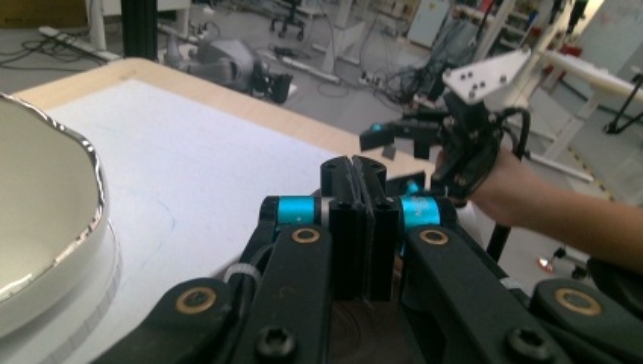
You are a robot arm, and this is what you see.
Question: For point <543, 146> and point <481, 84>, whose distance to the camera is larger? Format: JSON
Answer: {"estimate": "point <543, 146>"}

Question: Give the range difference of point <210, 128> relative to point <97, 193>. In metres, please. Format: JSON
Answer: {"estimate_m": 0.226}

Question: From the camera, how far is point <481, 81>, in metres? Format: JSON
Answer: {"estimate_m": 0.276}

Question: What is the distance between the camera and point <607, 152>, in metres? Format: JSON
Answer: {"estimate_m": 2.669}

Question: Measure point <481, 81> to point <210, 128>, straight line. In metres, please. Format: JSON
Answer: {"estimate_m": 0.303}

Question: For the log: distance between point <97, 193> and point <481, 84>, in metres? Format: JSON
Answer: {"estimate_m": 0.288}

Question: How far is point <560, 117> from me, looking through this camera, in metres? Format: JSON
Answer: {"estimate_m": 2.693}

